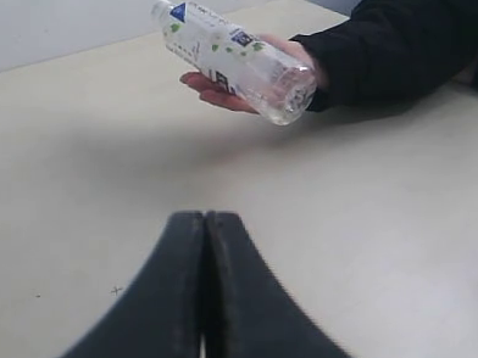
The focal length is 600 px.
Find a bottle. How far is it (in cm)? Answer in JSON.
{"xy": [277, 85], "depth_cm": 51.3}
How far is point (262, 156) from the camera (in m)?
0.64
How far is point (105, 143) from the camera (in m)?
0.64
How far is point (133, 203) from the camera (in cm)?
55.0
